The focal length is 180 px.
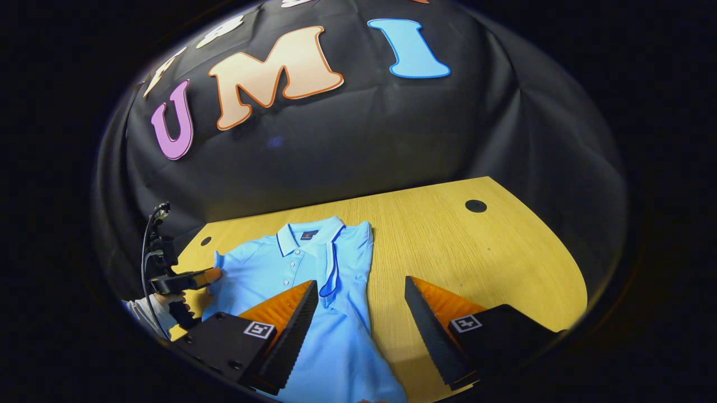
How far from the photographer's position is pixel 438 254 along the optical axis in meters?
0.28

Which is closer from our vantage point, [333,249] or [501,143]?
[333,249]

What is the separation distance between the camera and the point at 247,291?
0.862ft

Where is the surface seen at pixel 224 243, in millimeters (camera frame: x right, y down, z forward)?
(-407, 130, 416)

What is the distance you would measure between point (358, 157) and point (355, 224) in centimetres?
18.9

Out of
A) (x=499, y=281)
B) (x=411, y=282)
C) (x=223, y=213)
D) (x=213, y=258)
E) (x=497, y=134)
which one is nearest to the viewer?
(x=411, y=282)

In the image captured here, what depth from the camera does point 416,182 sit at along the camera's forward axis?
1.609 feet

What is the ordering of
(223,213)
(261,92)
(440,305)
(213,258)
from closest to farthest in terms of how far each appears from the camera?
(440,305), (261,92), (213,258), (223,213)

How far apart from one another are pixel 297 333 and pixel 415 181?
487 mm

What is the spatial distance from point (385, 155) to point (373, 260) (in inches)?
11.51

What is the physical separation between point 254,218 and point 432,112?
2.116 feet

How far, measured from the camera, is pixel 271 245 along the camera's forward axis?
1.286ft

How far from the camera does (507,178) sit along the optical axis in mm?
499

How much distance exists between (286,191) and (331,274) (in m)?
0.32

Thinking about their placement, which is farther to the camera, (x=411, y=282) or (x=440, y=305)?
(x=411, y=282)

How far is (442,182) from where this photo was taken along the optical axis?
49.8 centimetres

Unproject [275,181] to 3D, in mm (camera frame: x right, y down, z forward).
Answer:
(-237, -80, 463)

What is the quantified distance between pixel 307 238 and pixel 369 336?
0.28 metres

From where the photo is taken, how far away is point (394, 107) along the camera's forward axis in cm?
36.5

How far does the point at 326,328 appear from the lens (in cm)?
19.5

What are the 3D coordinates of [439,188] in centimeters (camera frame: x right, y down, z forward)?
(22.4, -5.5, 46.0)

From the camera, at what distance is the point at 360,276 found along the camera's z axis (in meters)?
0.27

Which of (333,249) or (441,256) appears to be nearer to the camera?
(441,256)
